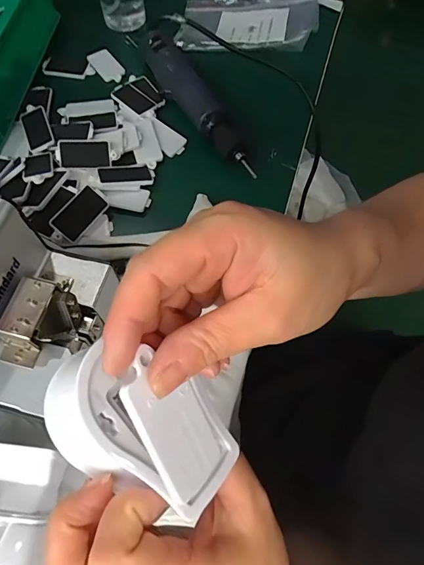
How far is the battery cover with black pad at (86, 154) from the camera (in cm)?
44.6
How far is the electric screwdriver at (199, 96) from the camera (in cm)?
47.8
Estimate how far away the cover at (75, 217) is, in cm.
41.0
